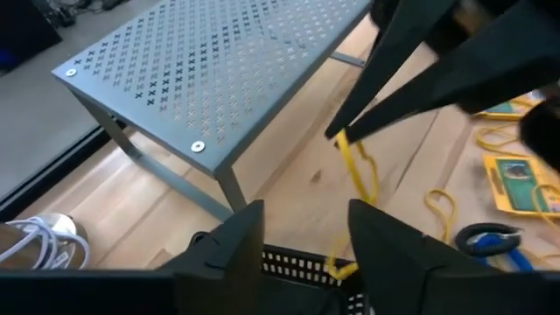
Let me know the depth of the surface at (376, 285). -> 0.083 meters.
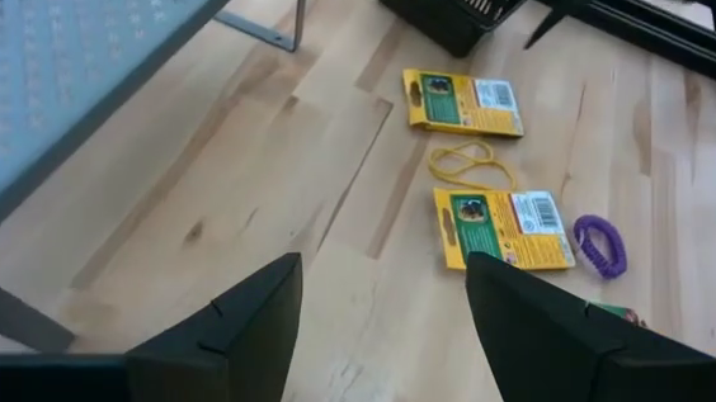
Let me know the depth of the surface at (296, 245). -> 0.302 meters.
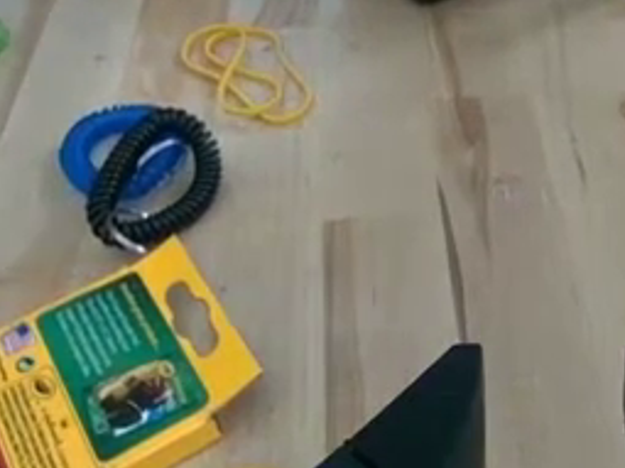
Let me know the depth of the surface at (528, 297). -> 0.259 meters.
